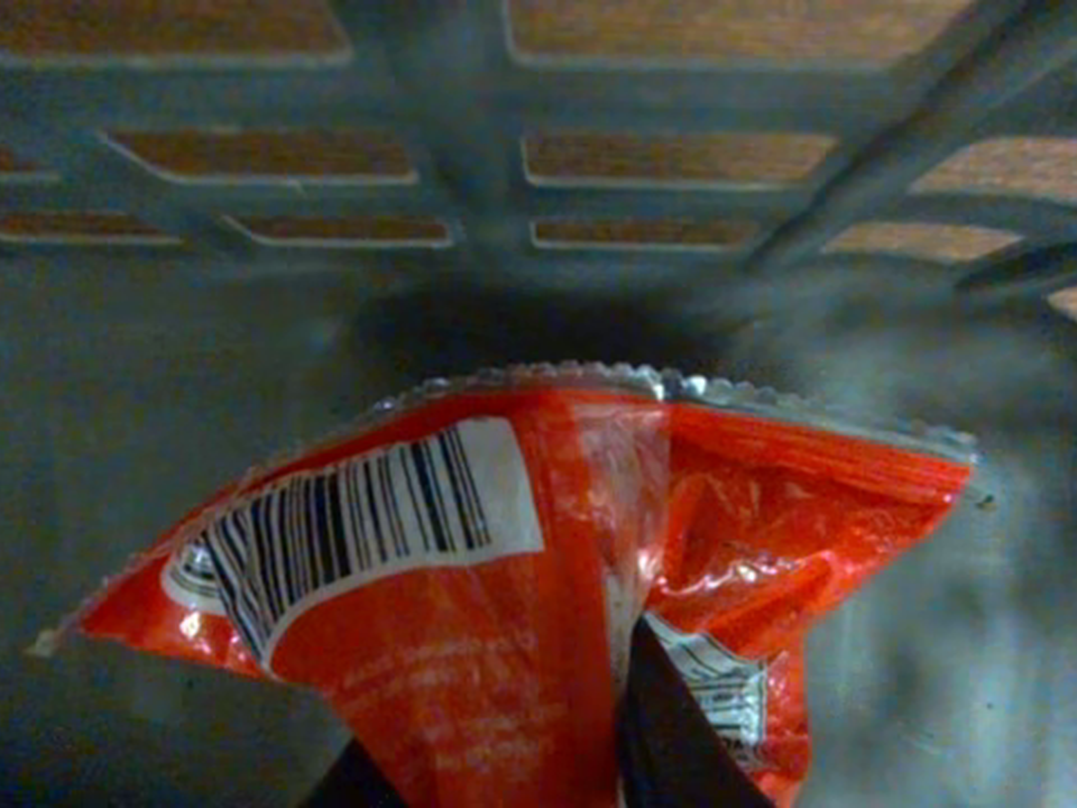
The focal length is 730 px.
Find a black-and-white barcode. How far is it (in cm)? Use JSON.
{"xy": [420, 503], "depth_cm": 8.1}
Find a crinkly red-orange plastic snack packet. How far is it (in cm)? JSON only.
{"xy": [416, 573], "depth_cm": 7.9}
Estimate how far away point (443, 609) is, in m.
0.077
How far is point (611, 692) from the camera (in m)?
0.074
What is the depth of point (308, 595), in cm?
8.1
